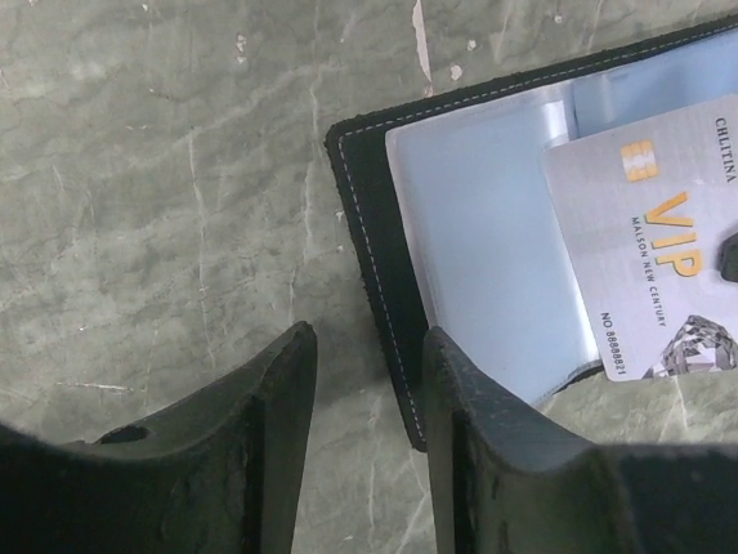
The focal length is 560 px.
sensor-to-surface at 493,62 distance:
6.2 in
the surface at 156,75 observed depth:
5.4 in
camera depth of the surface at 388,296:
6.4 in
sensor-to-surface at 605,317 distance:
6.9 in
